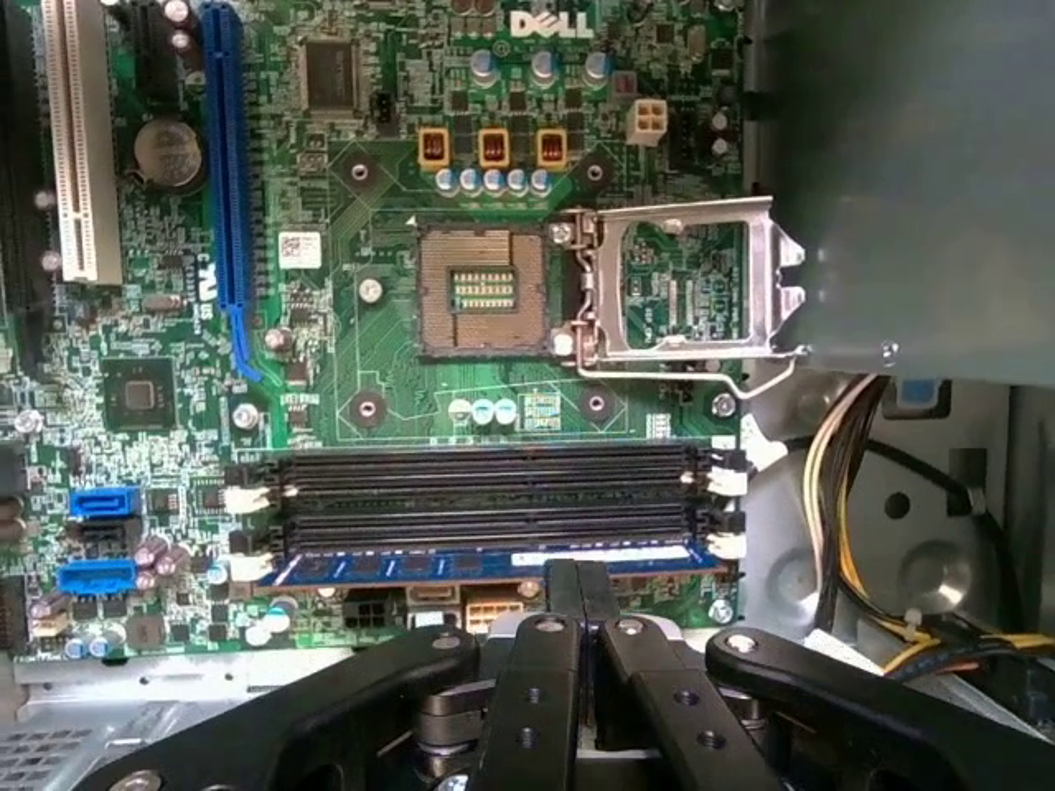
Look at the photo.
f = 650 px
> how far away is the processor socket from the camera in this shot
In centimetres, please. Format: JSON
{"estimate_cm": 21.1}
> Looking at the picture, what's the actual width of the processor socket, in centimetres? Format: JSON
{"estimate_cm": 4.0}
> Can you tell how far the ram is from the camera, in centimetres? Format: JSON
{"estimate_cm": 20.1}
